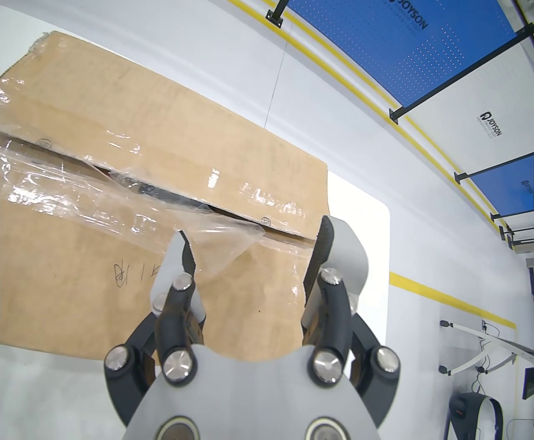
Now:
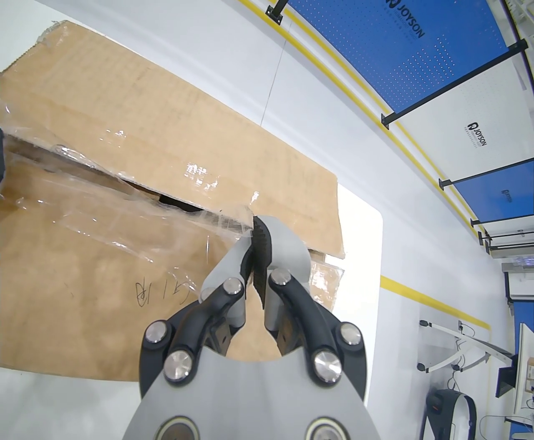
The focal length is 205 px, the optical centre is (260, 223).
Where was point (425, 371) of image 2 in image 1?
[447, 373]
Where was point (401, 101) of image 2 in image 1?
[408, 95]
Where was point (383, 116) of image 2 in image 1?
[391, 110]
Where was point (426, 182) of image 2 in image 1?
[441, 176]
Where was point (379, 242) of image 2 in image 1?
[388, 237]
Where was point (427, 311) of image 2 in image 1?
[448, 311]
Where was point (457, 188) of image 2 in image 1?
[474, 181]
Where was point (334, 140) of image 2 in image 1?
[340, 138]
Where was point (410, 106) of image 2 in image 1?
[418, 99]
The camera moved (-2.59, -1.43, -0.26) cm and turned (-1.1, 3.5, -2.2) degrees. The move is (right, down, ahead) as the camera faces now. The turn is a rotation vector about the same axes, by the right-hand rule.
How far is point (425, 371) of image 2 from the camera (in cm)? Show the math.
Match in image 1: (447, 373)
Lens distortion: too large to triangulate
Estimated depth ~ 149.7 cm
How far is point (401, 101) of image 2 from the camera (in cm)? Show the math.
Match in image 1: (408, 95)
Lens distortion: too large to triangulate
Estimated depth ~ 184.8 cm
